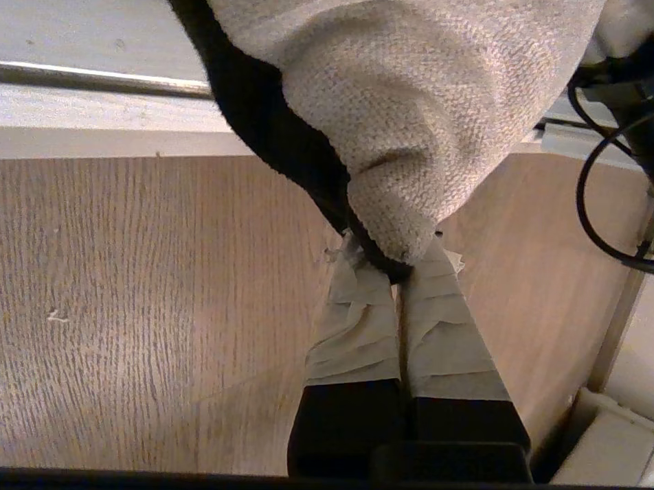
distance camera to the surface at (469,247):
73 centimeters
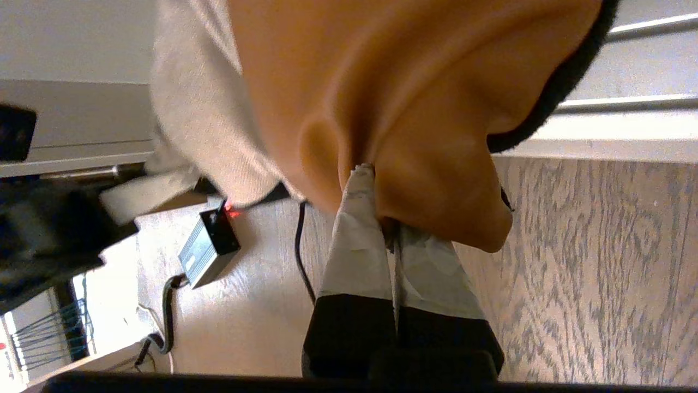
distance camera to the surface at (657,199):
25 centimeters
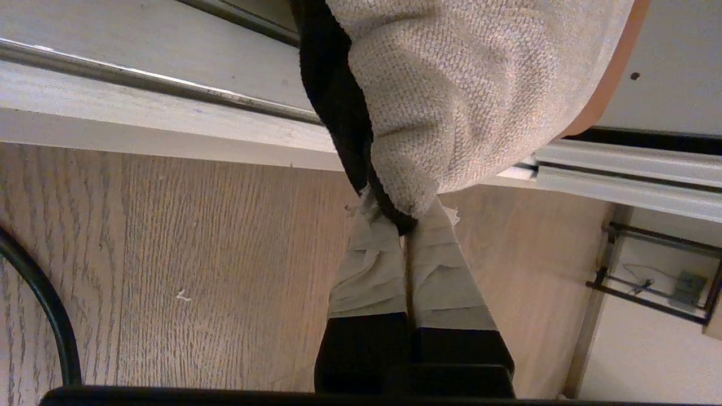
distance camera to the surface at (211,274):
30 centimeters
